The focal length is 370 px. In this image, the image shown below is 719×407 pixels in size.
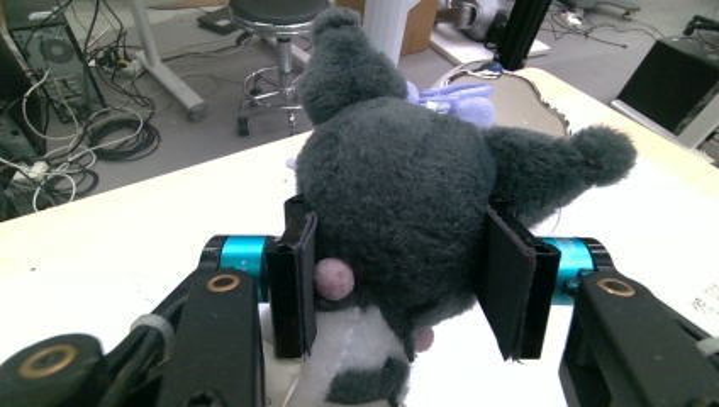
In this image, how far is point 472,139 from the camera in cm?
8.6

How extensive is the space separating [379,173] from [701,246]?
42.7 centimetres

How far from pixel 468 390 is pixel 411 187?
8.36 inches

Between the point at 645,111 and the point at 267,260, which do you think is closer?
the point at 267,260

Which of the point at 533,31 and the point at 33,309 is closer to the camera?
the point at 33,309

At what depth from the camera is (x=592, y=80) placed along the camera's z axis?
2.039 metres

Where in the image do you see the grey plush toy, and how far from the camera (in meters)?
(407,194), 0.079 meters

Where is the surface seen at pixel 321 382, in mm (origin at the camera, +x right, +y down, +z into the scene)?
(-7, 35, 71)

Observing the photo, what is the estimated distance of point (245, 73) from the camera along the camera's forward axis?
1.689m

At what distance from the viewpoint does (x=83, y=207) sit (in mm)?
323

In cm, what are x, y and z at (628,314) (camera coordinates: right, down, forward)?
(4.4, 1.8, 6.0)

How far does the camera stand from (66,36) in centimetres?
117.4

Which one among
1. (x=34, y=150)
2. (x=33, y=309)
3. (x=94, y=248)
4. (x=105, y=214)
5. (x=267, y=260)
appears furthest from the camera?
(x=34, y=150)

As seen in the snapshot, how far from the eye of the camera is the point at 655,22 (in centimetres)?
286.5

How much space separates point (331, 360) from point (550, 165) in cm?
6.6

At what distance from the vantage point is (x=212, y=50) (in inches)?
70.72

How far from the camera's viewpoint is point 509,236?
0.075 metres

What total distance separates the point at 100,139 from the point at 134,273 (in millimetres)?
1313
